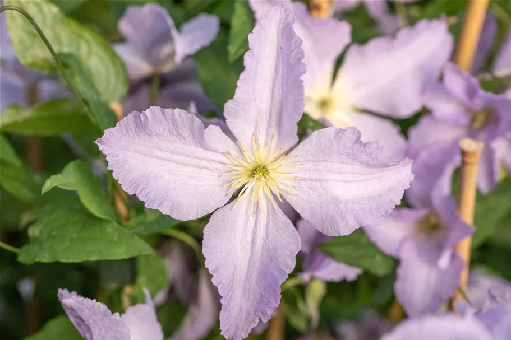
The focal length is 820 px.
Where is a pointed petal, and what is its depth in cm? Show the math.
Pixel: (269, 83)
Opposite edges: (261, 141), (280, 5)
Size in pixels = sqrt((280 - 261)^2 + (141 - 5)^2) = 137 px
True size ≈ 4.3 cm
Depth = focal length * true size / size in pixels = 820 * 4.3 / 137 = 25.7 cm
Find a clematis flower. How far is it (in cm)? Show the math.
Pixel: (423, 251)
Opposite edges: (422, 313), (426, 188)
Size in pixels = sqrt((426 - 422)^2 + (313 - 188)^2) = 125 px
True size ≈ 4.9 cm
Depth = focal length * true size / size in pixels = 820 * 4.9 / 125 = 32.1 cm
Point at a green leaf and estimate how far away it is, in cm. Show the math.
Pixel: (78, 238)
Opposite edges: (29, 236), (151, 248)
Size in pixels = sqrt((151 - 29)^2 + (248 - 236)^2) = 123 px
True size ≈ 4.1 cm
Depth = focal length * true size / size in pixels = 820 * 4.1 / 123 = 27.3 cm
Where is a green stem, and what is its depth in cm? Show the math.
Pixel: (186, 241)
Opposite edges: (165, 229), (204, 259)
Size in pixels = sqrt((204 - 165)^2 + (259 - 229)^2) = 49 px
True size ≈ 2.0 cm
Depth = focal length * true size / size in pixels = 820 * 2.0 / 49 = 33.5 cm
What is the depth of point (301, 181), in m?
0.261
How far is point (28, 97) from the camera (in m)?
0.400
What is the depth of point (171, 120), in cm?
24.8
